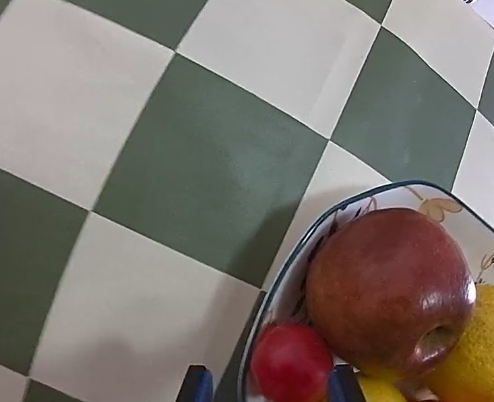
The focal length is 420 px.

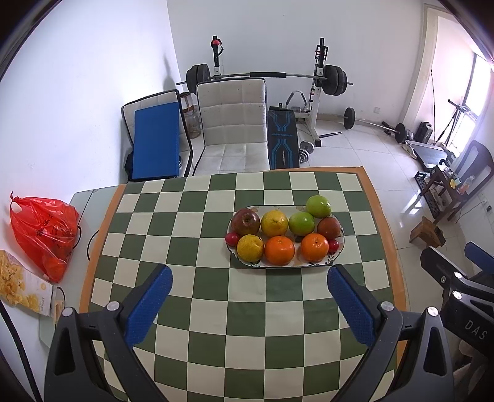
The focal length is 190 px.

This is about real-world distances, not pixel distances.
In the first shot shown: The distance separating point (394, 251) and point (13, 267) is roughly 144mm.
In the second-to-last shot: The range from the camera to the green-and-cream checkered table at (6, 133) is 147mm.
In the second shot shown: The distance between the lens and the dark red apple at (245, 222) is 400mm.
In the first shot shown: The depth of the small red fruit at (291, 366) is 130mm.
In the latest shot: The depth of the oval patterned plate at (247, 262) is 385mm.
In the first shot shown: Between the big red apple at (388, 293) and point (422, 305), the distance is 12mm.
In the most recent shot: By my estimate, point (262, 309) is 352mm from the camera.
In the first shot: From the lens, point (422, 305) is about 120mm away.
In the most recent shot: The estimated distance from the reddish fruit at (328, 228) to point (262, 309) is 225mm.
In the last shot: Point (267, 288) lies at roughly 379mm from the camera.
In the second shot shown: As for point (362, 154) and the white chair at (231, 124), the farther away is point (362, 154).
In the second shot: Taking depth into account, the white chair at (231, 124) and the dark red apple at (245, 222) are 855mm apart.
